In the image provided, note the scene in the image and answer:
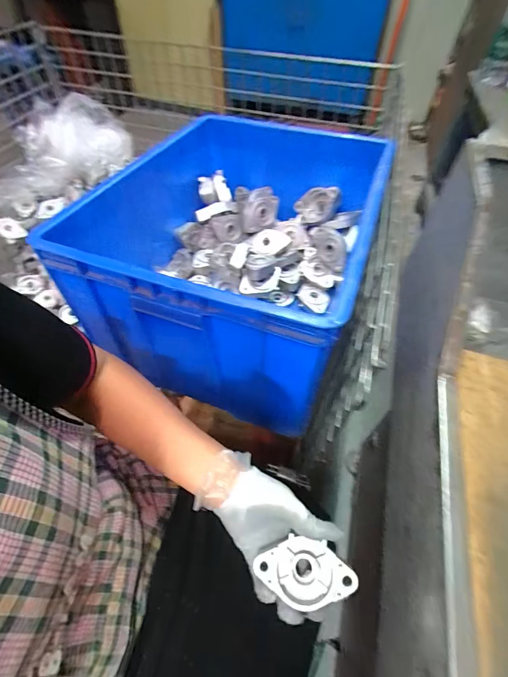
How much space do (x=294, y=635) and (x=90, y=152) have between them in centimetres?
141.6

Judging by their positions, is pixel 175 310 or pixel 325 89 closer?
pixel 175 310

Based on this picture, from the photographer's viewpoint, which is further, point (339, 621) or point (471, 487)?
point (339, 621)

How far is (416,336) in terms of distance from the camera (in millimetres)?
430

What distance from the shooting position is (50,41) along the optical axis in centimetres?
104.0

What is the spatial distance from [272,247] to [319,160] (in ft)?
0.704

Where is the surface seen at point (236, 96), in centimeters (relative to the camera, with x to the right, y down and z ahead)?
(-5.5, -77.8, 106.6)

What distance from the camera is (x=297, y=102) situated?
3.642 ft

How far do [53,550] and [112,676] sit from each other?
21.3cm

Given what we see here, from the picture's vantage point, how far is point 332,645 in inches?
32.33

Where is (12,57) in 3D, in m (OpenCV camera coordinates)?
(-0.757, -0.882, 1.040)

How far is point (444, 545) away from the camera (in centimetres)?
25.1

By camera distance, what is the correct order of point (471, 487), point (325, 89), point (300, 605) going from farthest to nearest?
point (325, 89) > point (300, 605) > point (471, 487)

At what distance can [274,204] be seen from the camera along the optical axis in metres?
0.746

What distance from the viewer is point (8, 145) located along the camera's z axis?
1.079m

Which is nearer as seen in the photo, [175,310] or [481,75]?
[175,310]

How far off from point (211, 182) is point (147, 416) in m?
0.554

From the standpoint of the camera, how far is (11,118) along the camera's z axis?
3.481 ft

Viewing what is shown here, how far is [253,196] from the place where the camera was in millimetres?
754

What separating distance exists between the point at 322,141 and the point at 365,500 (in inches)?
36.63

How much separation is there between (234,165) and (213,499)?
750 millimetres

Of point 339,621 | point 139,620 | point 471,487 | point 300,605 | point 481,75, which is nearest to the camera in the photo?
point 471,487

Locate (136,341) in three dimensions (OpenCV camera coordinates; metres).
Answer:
(-0.182, 0.005, 0.514)
